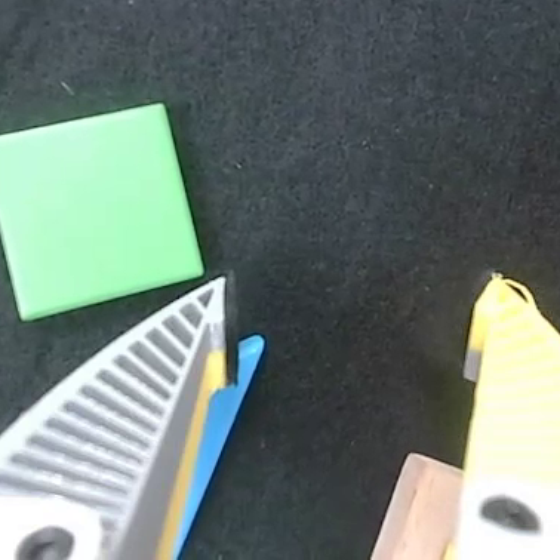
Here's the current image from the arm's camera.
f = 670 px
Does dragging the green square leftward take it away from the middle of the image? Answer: Yes
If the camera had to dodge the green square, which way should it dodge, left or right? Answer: Right
